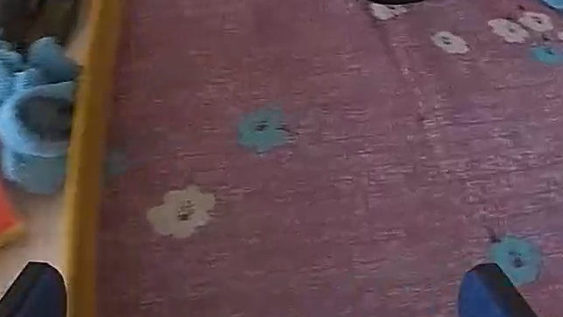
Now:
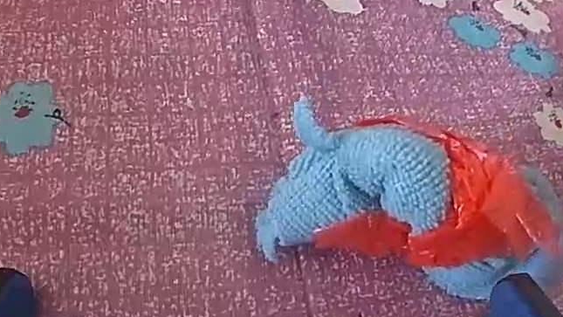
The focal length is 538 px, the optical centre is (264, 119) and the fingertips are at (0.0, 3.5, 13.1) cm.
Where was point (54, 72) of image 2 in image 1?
[275, 103]
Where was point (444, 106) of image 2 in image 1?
[530, 105]
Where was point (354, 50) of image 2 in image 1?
[467, 75]
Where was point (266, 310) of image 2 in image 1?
[433, 224]
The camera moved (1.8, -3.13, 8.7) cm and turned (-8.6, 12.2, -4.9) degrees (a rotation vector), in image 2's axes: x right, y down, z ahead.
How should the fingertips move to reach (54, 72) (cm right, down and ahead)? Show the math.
In image 1: (275, 103)
Lens distortion: too large to triangulate
Depth by eye ≈ 14.6 cm
Right of the camera ≈ -6.0 cm
Down from the camera ≈ -1.3 cm
From the fingertips = (right, down, depth) - fingertips = (-6.0, -1.3, 14.6) - (0.0, 3.5, 13.1) = (-6.0, -4.8, 1.5) cm
If I closed now, would that point be between the fingertips? no
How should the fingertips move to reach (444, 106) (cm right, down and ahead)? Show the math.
In image 1: (530, 105)
Lens distortion: significant, but it mostly cancels in the depth
Corrected for the turn = (530, 105) rotated by (8.6, -12.2, 4.9) degrees = (405, 44)
Parallax in y = 44 - 106 = -62 px
Pixels from centre = 44 - 119 = -75 px
Depth = (focal length * move down - pixels from centre * move ahead) / parallax = (538 * (-3.13) - (-75) * 8.7) / (-62) = (-1683.94 - (-652.5)) / (-62) = -1031.44 / (-62) = 16.6 cm
Right of the camera ≈ 5.8 cm
Down from the camera ≈ -0.4 cm
From the fingertips = (right, down, depth) - fingertips = (5.8, -0.4, 16.6) - (0.0, 3.5, 13.1) = (5.8, -3.9, 3.5) cm
If I closed now, would that point be between the fingertips? no
